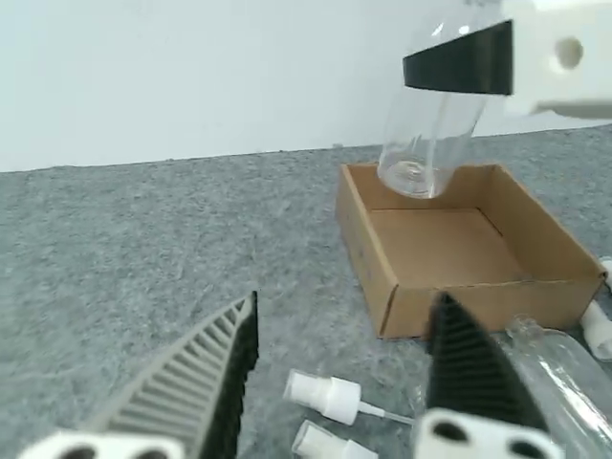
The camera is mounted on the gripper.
Prompt: So how far is the cardboard box @ (478, 300) from the point at (256, 225) (centimeters)?
Response: 20.5 centimeters

Prompt: When you look at this picture and think about how far things are from the camera, which would you say is nearer, the cardboard box @ (478, 300) or the point at (256, 225)?
Response: the cardboard box @ (478, 300)

Prompt: Which is further off, the point at (493, 260) or the point at (382, 386)?
Response: the point at (493, 260)

Prompt: distance from the point at (401, 377) to the point at (112, 130) (centimeters)?
Response: 37.6 centimeters

Prompt: Need to know if the point at (401, 377) is further from the camera than the point at (112, 130).
Response: no

Prompt: How much distance separates the camera from the point at (578, 426) (centimeters)?
Response: 26.3 centimeters

Prompt: Distance of the point at (512, 292) from the lens (centimeters)?
Response: 28.9 centimeters

